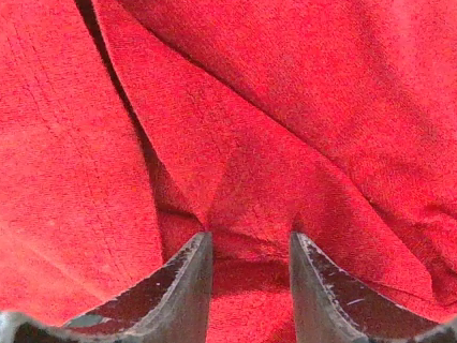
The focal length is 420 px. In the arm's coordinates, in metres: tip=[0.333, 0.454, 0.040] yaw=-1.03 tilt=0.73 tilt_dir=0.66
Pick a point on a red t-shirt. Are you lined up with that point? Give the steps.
Red t-shirt: at (387, 75)
Going straight down, the gripper lands at: (246, 240)
Offset right in the picture ≈ 0.046 m
Offset up in the picture ≈ 0.056 m
Picture right, in the arm's axes = (cos(yaw), sin(yaw)) = (cos(-1.03), sin(-1.03)) = (0.515, -0.857)
Picture up, in the arm's axes = (-sin(yaw), cos(yaw)) = (0.857, 0.515)
Move = offset right × picture right + offset up × picture up = 0.046 × (0.515, -0.857) + 0.056 × (0.857, 0.515) = (0.072, -0.011) m
New position = tip + move = (0.333, 0.454) + (0.072, -0.011) = (0.405, 0.443) m
Distance to move = √(0.072² + (-0.011)²) = 0.073 m
Lined up (within 0.02 m)? 0.073 ≥ 0.02, so no
